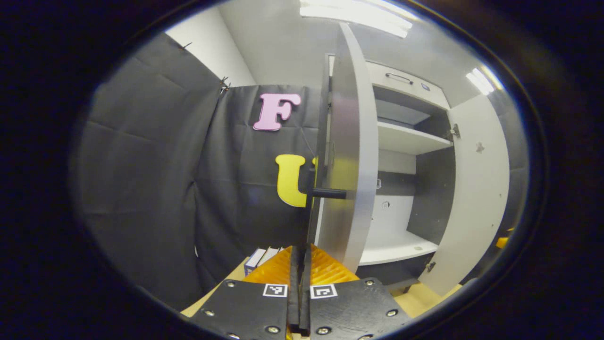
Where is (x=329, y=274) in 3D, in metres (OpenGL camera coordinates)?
(0.019, -0.078, -0.078)

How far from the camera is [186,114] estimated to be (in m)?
0.677

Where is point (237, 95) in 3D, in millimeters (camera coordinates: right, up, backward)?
(-464, 636, -898)

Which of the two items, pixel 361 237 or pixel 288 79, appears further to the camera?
pixel 288 79

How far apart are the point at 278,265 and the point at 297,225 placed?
2.702 feet

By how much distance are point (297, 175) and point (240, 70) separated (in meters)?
1.785

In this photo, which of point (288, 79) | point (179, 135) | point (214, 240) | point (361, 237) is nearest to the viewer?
point (361, 237)

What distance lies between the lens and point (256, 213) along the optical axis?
0.874 m

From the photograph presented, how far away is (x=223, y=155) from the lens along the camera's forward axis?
2.865 feet

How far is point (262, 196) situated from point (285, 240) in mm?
350

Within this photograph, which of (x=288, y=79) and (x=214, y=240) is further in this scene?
(x=288, y=79)

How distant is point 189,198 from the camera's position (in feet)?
2.670

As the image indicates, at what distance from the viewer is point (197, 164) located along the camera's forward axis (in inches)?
33.91

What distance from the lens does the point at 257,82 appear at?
81.85 inches

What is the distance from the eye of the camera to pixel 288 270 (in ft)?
0.280

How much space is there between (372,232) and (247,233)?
74.8cm

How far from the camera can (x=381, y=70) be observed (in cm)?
30.7
